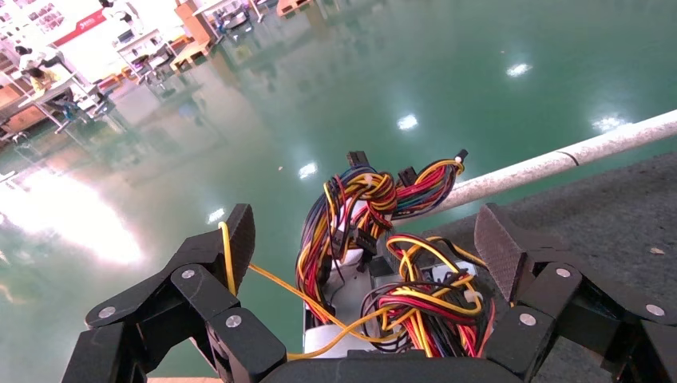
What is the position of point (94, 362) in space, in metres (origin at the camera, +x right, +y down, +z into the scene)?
(-0.051, 0.035, 0.072)

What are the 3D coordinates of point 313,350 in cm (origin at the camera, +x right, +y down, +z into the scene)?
(-2.4, 13.2, 29.3)

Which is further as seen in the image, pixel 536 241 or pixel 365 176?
pixel 365 176

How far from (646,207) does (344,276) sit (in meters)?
0.37

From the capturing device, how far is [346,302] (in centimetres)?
30.5

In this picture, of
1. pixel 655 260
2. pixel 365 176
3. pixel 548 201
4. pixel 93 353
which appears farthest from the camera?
pixel 548 201

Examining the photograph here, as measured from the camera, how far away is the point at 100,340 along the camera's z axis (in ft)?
0.25

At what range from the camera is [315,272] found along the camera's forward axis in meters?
0.28

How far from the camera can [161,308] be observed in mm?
95

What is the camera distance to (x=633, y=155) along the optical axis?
0.46m

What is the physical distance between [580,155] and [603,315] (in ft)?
1.29

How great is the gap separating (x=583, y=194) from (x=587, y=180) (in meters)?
0.03

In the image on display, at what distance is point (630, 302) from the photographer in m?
0.09

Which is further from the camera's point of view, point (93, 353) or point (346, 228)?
point (346, 228)

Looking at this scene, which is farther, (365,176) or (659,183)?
(659,183)

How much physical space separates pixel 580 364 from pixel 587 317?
30.0 centimetres

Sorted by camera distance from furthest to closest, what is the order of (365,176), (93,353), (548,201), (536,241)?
(548,201), (365,176), (536,241), (93,353)

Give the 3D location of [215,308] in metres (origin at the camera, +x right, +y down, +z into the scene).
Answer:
(-0.031, 0.028, 0.087)

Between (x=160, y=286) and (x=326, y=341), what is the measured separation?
22.0 cm

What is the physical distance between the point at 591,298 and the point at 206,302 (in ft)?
0.34

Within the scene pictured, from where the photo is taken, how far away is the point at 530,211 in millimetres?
459

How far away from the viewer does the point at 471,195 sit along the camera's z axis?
0.44 m

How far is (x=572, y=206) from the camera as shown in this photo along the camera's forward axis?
0.44m
